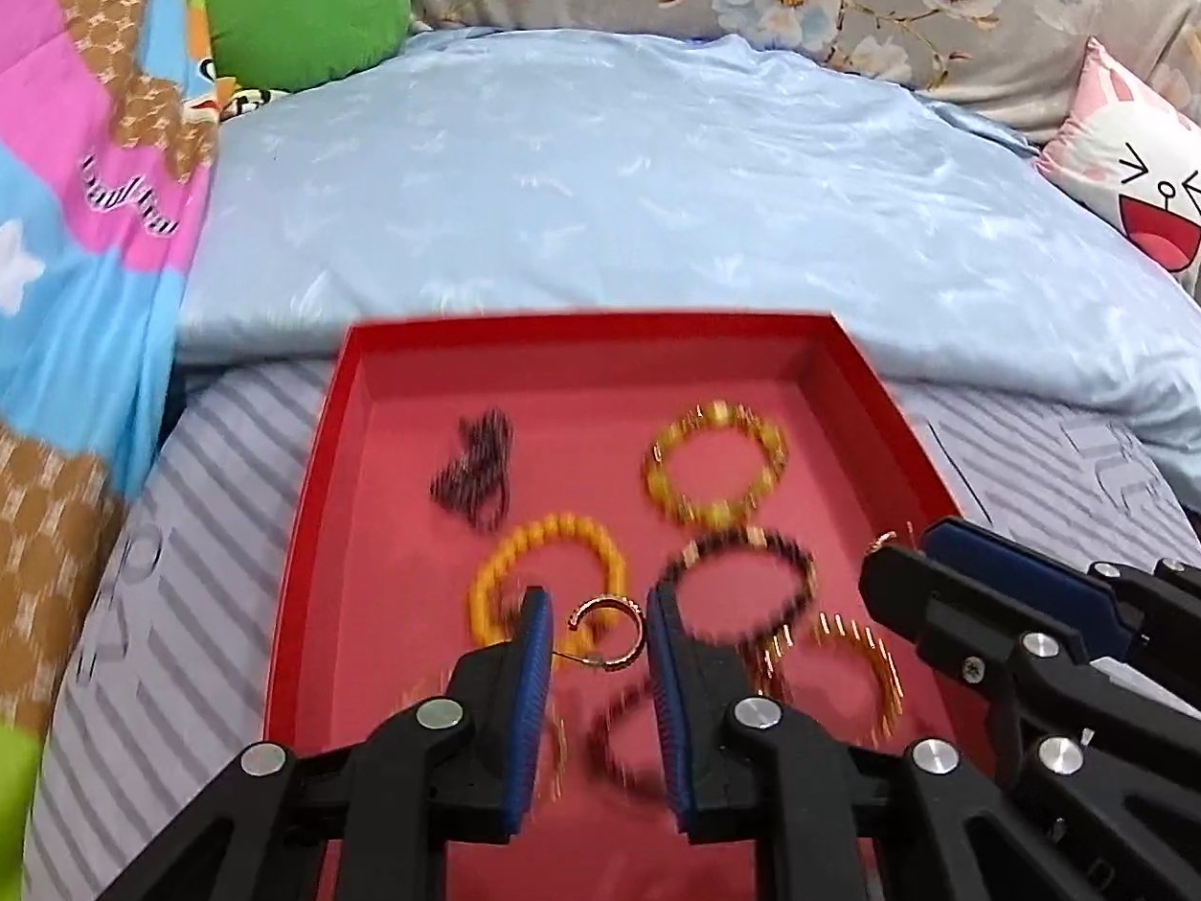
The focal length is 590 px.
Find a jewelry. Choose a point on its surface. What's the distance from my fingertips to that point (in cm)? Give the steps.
Where the fingertips would meet: at (594, 602), depth ≈ 13.1 cm
Jewelry: at (715, 515), depth ≈ 24.5 cm
Forward = object depth - fingertip depth = 24.5 - 13.1 = 11.4 cm
Right of the fingertips ≈ 5.1 cm
Down from the fingertips ≈ -0.7 cm
Distance = sqrt(forward^2 + right^2 + down^2) = sqrt(11.4^2 + 5.1^2 + (-0.7)^2) = 12.5 cm
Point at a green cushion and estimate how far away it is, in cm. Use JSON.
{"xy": [310, 9], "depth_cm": 57.1}
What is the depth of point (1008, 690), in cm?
7.4
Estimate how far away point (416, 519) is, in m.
0.24
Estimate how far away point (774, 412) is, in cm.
29.7
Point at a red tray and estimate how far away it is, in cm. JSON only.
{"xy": [380, 567], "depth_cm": 22.2}
